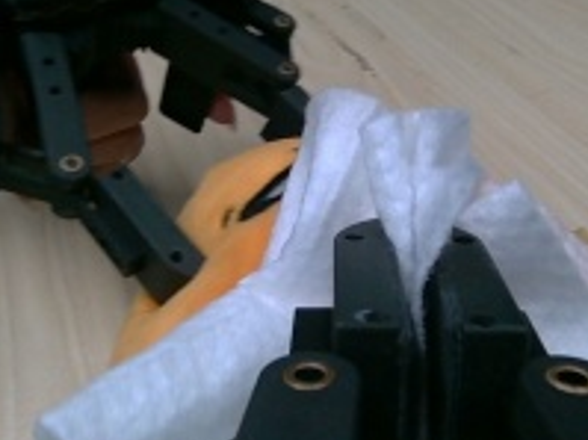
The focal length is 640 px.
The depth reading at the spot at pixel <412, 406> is 8.5 cm.
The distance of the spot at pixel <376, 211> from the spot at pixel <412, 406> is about 3.5 cm.
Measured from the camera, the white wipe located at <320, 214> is 11.5 cm away.
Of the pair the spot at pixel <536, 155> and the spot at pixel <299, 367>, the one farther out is the spot at pixel <536, 155>.
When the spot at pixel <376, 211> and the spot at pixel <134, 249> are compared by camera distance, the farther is the spot at pixel <134, 249>.
